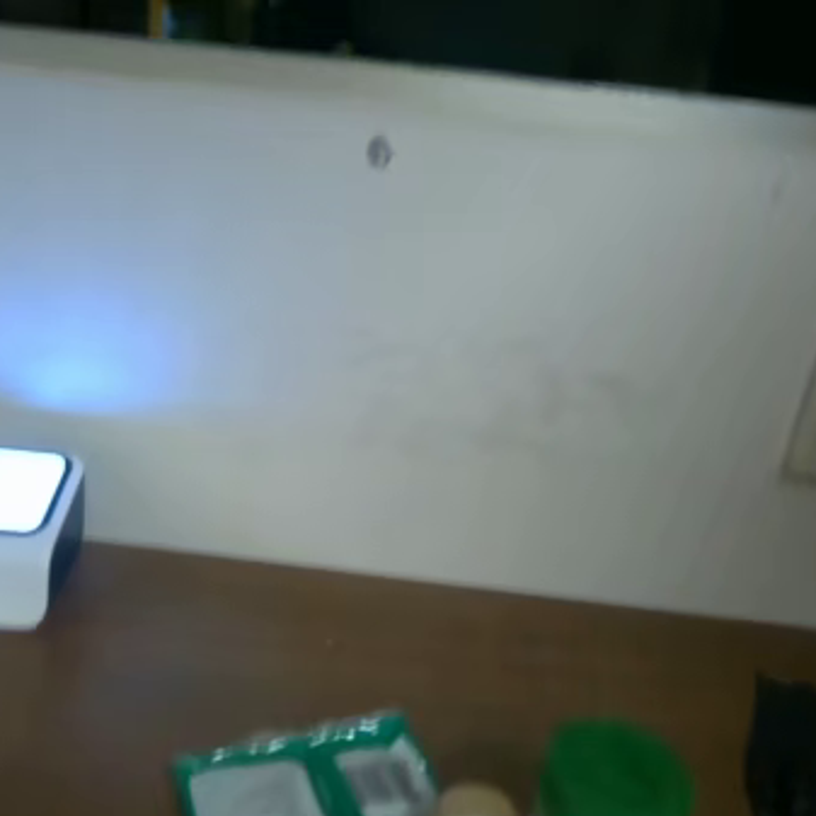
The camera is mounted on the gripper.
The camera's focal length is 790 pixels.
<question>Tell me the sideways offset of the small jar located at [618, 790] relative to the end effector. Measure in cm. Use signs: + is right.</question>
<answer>12.2</answer>
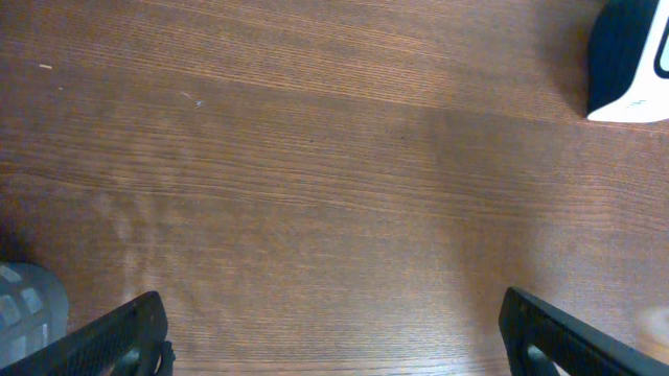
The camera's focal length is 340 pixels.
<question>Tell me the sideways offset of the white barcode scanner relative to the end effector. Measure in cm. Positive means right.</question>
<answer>25.9</answer>
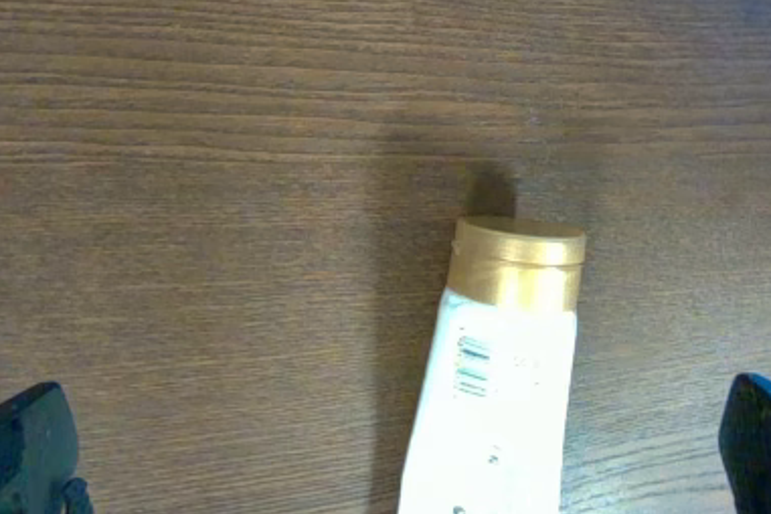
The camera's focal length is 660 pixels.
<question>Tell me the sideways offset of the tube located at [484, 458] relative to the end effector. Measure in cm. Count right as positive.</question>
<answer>3.0</answer>
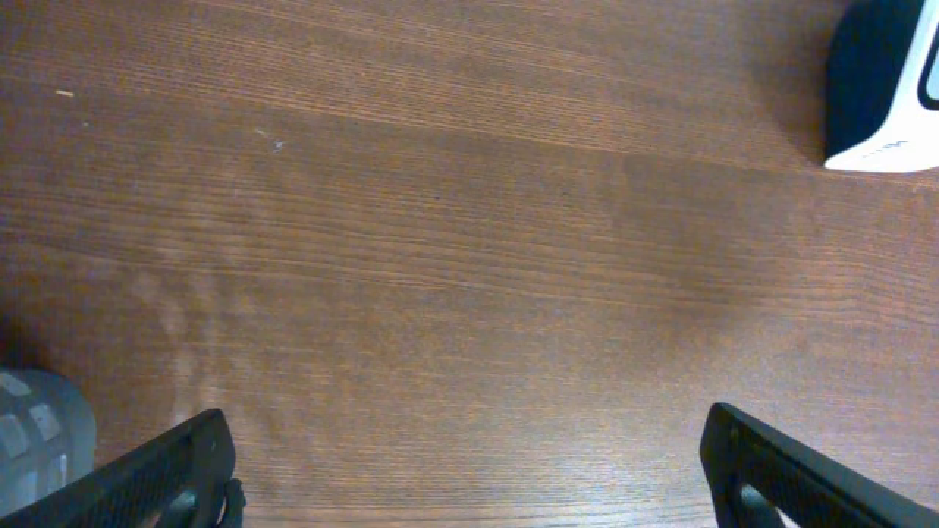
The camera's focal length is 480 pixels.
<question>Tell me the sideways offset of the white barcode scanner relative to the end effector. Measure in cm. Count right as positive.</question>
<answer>25.9</answer>
